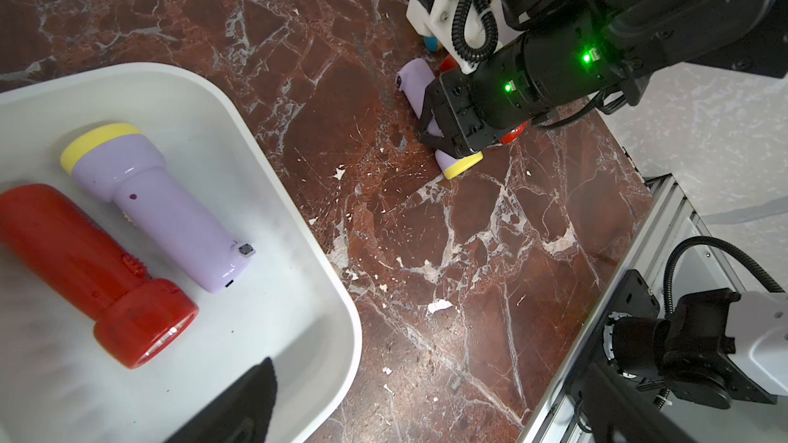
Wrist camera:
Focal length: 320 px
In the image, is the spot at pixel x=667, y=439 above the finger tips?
No
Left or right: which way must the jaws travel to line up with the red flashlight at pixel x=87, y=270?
Left
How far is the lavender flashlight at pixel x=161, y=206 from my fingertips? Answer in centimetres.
21.8 cm
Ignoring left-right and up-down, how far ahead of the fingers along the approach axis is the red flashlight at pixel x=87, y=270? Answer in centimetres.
9.1 cm
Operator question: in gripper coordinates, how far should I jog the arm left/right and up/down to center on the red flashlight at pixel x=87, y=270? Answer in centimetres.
Left 20.5 cm; down 3.5 cm
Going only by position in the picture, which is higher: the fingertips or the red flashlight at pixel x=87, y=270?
The red flashlight at pixel x=87, y=270
